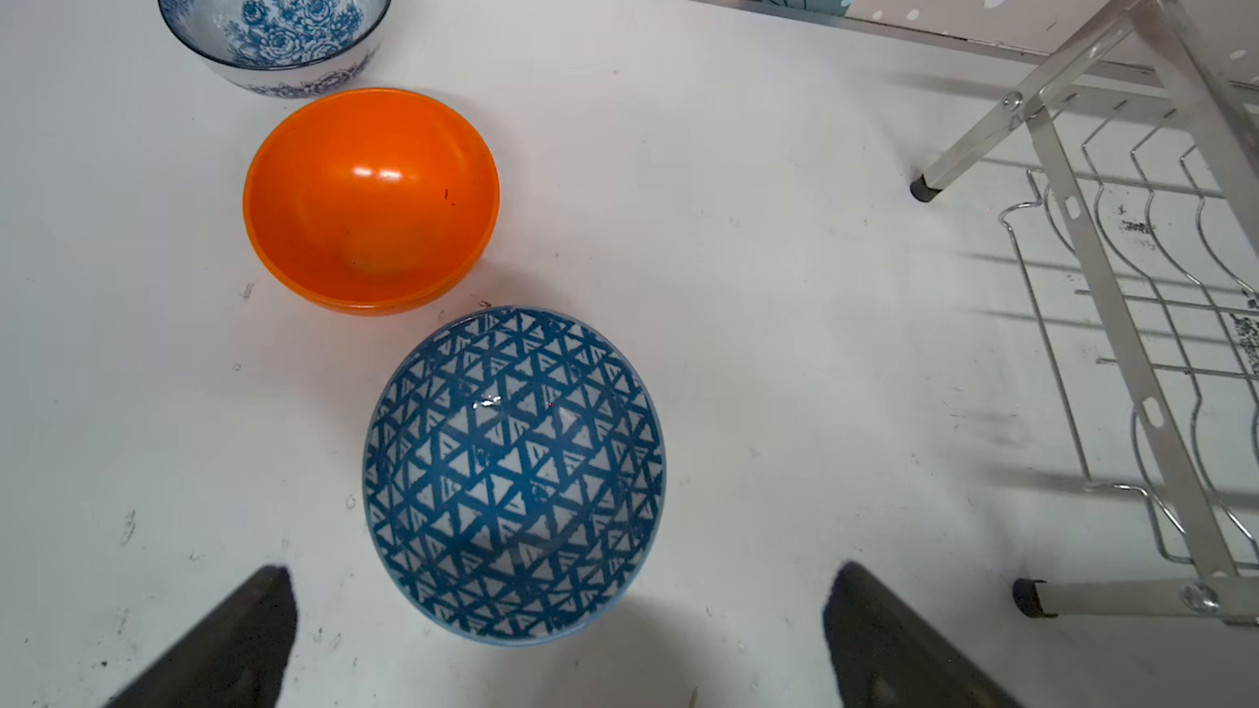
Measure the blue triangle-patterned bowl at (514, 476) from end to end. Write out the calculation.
Physical size ≈ 11.6 cm
Edges: (361, 476), (667, 476)
Size in pixels = 667 - 361 = 306 px
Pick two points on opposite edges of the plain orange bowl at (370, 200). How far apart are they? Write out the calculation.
Physical size ≈ 11.4 cm
Edges: (243, 202), (500, 202)
Size in pixels = 500 - 243 = 257 px
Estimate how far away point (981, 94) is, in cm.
42.7
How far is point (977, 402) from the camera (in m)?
0.314
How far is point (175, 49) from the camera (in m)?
0.338
